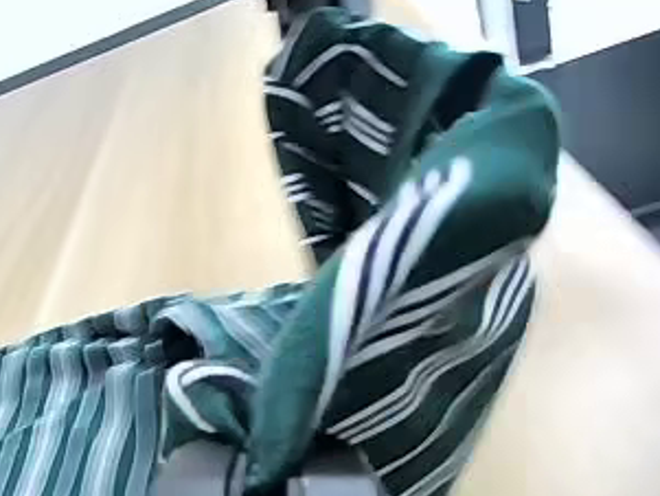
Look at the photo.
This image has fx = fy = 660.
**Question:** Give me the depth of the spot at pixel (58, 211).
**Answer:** About 480 mm.

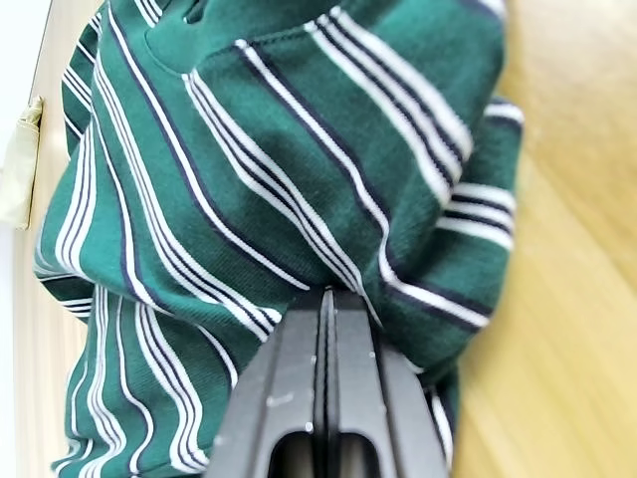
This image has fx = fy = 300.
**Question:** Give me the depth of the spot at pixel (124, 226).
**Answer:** About 121 mm.

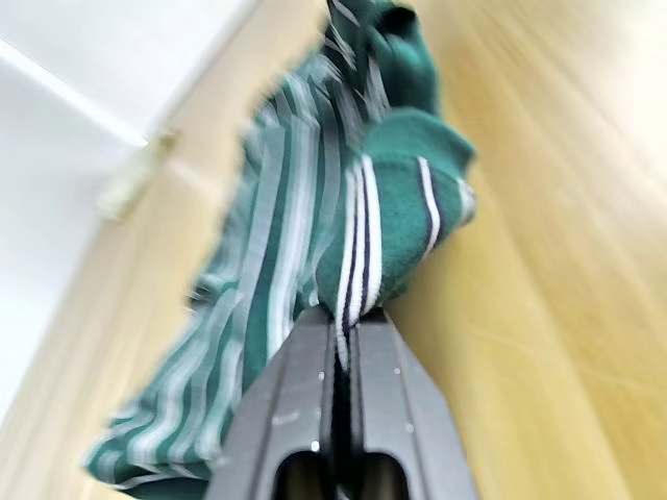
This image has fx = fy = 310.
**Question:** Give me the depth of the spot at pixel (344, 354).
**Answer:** About 74 mm.

